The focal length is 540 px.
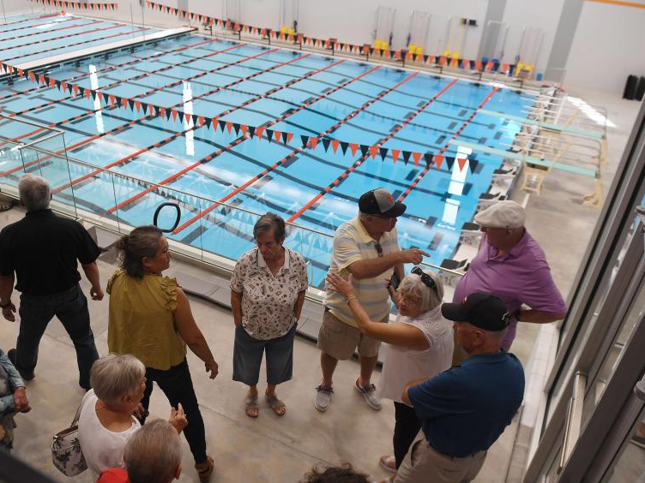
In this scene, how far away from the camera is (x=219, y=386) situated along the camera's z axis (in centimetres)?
344

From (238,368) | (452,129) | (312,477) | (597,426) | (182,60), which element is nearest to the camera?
(312,477)

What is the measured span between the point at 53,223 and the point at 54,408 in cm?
118

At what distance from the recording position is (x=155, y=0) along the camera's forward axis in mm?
18880

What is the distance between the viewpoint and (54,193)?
5011 millimetres

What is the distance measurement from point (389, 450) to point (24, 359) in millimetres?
2251

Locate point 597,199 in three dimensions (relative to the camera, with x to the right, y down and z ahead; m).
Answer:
(3.82, -0.58, 7.71)

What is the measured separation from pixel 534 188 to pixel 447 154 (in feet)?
6.18

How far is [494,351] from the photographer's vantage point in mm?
2034

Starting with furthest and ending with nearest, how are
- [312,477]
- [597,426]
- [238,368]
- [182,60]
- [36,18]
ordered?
[36,18] > [182,60] > [238,368] > [597,426] > [312,477]

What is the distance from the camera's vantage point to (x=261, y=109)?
11.0 m

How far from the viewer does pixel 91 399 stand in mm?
1983

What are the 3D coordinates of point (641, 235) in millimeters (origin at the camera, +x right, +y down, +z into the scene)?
(1398, -24, 2442)

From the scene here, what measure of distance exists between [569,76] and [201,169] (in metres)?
11.1

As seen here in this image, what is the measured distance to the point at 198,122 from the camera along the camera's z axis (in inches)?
388

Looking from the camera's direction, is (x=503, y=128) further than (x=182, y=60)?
No

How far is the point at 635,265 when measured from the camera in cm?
258

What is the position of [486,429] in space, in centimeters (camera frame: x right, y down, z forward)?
(62, 72, 208)

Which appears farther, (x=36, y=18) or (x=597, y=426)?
(x=36, y=18)

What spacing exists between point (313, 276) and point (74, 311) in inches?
76.0

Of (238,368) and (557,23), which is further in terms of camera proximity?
(557,23)

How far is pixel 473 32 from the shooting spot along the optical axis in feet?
49.6

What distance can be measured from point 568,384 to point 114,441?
7.82ft
